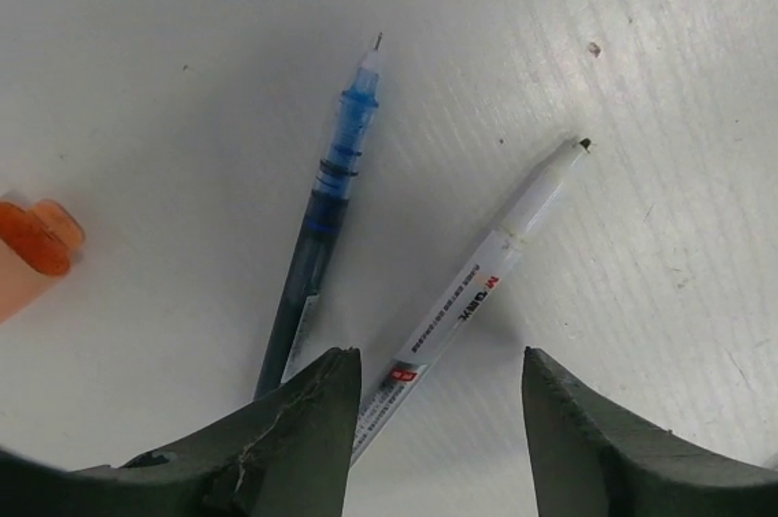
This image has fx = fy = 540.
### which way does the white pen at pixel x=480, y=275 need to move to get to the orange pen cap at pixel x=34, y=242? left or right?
Left

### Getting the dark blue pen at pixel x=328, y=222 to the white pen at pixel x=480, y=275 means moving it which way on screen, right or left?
Right

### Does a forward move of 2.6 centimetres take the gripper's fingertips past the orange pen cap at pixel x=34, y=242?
Yes

